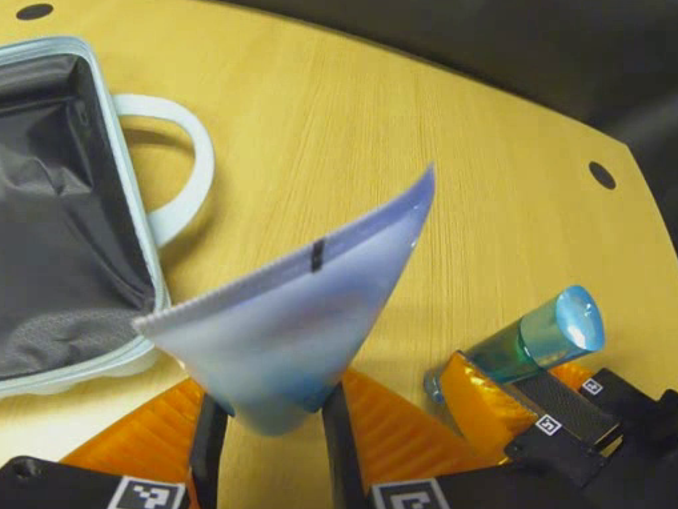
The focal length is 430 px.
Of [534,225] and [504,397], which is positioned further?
[534,225]

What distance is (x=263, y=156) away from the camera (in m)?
0.36

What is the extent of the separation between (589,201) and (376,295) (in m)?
0.52

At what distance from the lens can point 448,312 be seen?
33.1 centimetres

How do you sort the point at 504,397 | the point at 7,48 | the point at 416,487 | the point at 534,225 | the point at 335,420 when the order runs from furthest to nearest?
the point at 534,225, the point at 7,48, the point at 504,397, the point at 335,420, the point at 416,487

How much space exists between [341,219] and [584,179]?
1.226 feet

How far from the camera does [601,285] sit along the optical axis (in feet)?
1.33

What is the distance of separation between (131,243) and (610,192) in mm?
588

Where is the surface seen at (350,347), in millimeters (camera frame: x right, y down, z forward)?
(3, 24, 94)

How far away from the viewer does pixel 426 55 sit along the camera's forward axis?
1.691ft

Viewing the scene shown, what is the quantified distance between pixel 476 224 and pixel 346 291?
0.35 m

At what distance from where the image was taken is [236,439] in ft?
0.79

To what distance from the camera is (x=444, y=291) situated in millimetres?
342

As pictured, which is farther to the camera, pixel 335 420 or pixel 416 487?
pixel 335 420

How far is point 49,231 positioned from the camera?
9.78 inches

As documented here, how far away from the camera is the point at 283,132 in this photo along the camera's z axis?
0.38 m

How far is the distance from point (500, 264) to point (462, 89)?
0.30 meters

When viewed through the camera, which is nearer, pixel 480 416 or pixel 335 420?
pixel 335 420

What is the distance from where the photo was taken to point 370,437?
0.10 meters

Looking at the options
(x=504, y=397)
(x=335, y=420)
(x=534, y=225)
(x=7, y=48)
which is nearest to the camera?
(x=335, y=420)

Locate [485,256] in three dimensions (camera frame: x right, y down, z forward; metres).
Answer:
(0.134, 0.005, 0.375)

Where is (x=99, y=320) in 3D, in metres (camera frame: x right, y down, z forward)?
(-0.147, 0.052, 0.234)

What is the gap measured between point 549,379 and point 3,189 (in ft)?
1.25
